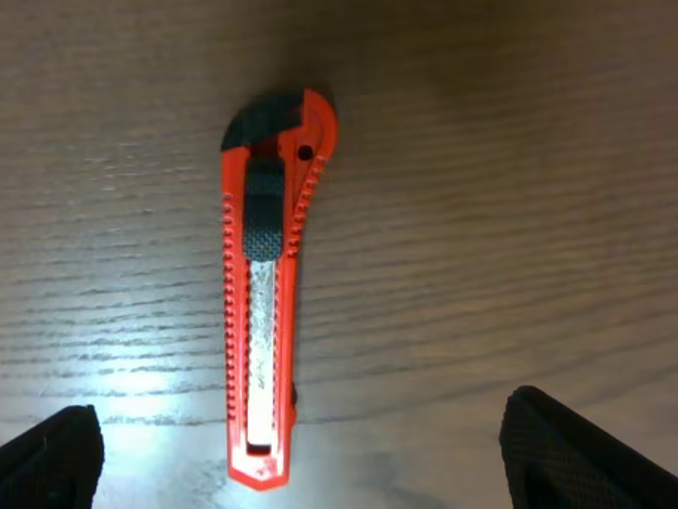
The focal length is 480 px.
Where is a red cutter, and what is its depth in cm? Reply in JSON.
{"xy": [278, 146], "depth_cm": 15.6}
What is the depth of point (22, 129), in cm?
16.2
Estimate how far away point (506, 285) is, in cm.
17.7
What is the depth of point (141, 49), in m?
0.157
